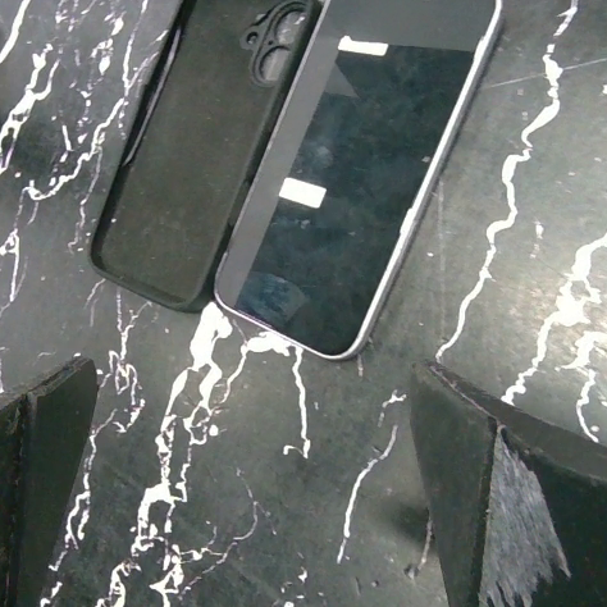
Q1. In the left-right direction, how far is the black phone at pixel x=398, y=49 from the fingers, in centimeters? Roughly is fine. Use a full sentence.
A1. The left-right offset of the black phone at pixel x=398, y=49 with respect to the end effector is 6 cm to the right.

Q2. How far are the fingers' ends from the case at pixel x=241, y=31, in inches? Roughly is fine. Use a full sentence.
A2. The case at pixel x=241, y=31 lies roughly 7 in from the fingertips.

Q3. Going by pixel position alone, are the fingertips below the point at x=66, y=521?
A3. No.

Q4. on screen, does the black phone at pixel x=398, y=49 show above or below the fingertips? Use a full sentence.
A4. In the picture, the black phone at pixel x=398, y=49 is above the fingertips.

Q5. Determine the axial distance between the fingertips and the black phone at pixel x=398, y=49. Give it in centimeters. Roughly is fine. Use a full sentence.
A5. Projected onto the approach axis, the distance from the fingertips to the black phone at pixel x=398, y=49 comes to 13 cm.

